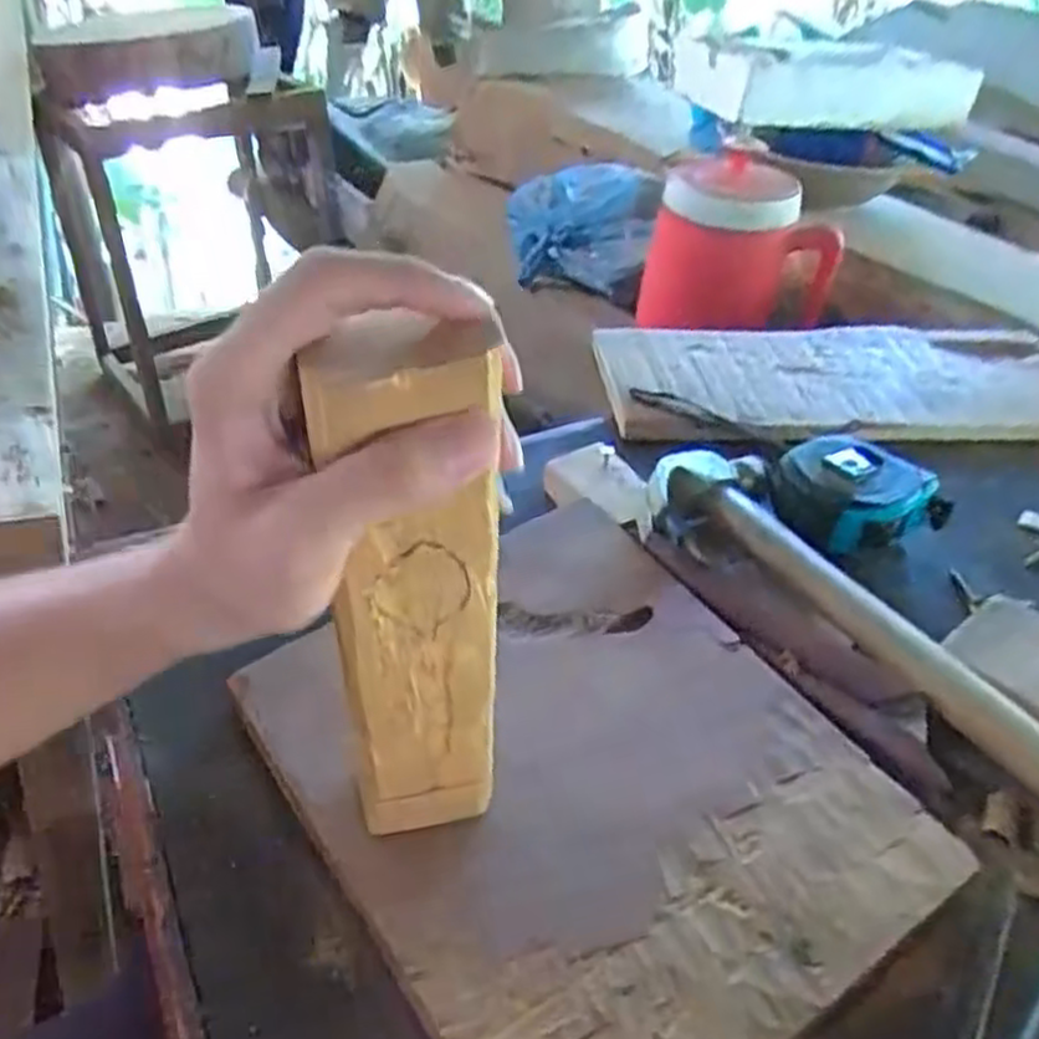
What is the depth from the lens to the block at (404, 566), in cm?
29.8
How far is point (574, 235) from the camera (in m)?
1.123
